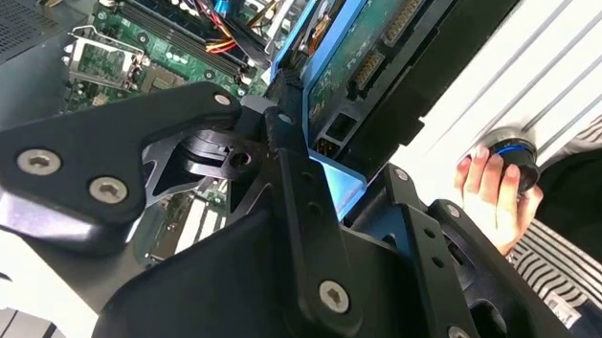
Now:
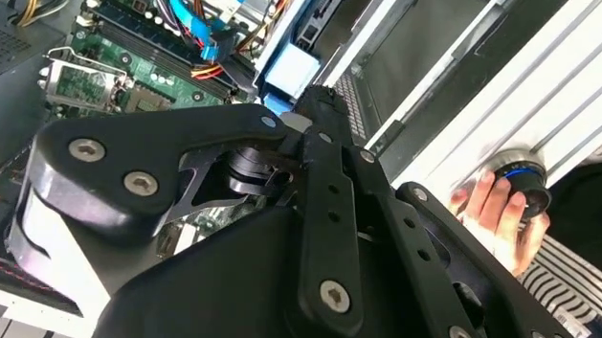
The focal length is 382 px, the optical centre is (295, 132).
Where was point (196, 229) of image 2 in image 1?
[205, 204]
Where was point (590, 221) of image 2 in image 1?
[583, 206]
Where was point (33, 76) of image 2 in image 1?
[58, 52]
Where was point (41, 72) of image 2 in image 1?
[66, 49]
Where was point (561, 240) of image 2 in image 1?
[553, 228]
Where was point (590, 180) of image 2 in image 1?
[584, 166]
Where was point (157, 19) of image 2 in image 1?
[174, 0]
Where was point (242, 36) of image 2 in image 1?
[252, 17]
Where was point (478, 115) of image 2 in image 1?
[472, 94]
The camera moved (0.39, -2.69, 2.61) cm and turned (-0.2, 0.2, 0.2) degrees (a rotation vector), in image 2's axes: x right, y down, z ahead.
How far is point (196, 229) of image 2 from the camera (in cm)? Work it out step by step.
Match in image 1: (205, 204)
Lens distortion: small
Corrected for the turn = (205, 204) rotated by (0.2, -0.2, -0.2) degrees = (204, 203)
Parallax in y = 203 − 229 = -26 px
Pixels from centre = 203 − 132 = 71 px
Depth = (focal length × move down − pixels from centre × move ahead) / parallax = (382 × (-2.69) − 71 × 2.61) / (-26) = (-1027.58 − 185.31) / (-26) = -1212.89 / (-26) = 46.6 cm
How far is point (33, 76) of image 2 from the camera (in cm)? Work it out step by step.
Match in image 1: (58, 52)
Lens distortion: small
Corrected for the turn = (58, 52) rotated by (0.2, -0.2, -0.2) degrees = (56, 51)
Parallax in y = 51 − 76 = -25 px
Pixels from centre = 51 − 132 = -81 px
Depth = (focal length × move down − pixels from centre × move ahead) / parallax = (382 × (-2.69) − (-81) × 2.61) / (-25) = (-1027.58 − (-211.41)) / (-25) = -816.17 / (-25) = 32.6 cm
